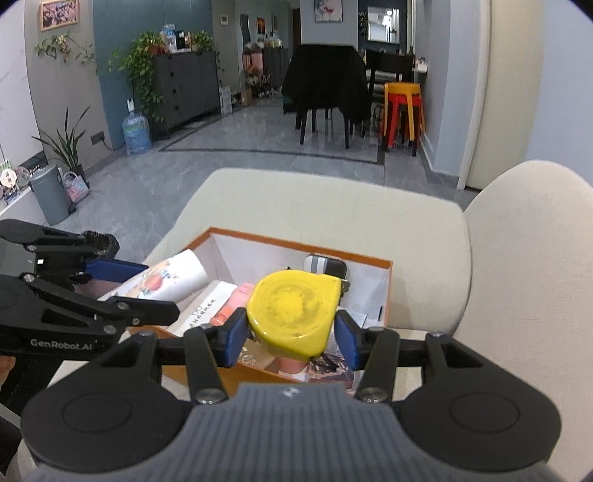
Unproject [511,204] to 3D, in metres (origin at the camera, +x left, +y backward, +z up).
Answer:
(-0.355, -0.345, 0.072)

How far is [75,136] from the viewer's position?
1.707m

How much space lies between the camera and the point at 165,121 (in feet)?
7.952

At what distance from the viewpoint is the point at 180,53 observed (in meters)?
2.244

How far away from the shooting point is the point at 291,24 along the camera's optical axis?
421.2 centimetres

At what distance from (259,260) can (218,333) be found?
321 millimetres

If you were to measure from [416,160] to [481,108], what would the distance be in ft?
2.454

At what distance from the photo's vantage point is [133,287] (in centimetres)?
17.5

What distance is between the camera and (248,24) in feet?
11.880

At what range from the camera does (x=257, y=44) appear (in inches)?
157.57

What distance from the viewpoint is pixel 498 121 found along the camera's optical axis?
1228 mm

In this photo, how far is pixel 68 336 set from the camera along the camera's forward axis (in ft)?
0.284

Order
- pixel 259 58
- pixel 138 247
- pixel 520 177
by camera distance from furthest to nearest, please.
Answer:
pixel 259 58, pixel 138 247, pixel 520 177

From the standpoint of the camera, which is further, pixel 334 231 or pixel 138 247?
pixel 138 247

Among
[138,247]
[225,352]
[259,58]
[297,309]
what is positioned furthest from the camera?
[259,58]

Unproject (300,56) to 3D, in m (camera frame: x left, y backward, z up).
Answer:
(-0.051, -1.608, 1.346)

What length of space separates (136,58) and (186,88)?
0.737 metres

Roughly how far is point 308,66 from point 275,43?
3.733 m

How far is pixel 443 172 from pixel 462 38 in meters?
0.908

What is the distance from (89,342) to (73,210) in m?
2.085

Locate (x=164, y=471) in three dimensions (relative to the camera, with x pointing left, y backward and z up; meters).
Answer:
(0.021, -0.031, -0.037)

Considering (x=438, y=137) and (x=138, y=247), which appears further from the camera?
(x=438, y=137)

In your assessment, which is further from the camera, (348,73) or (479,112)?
(348,73)
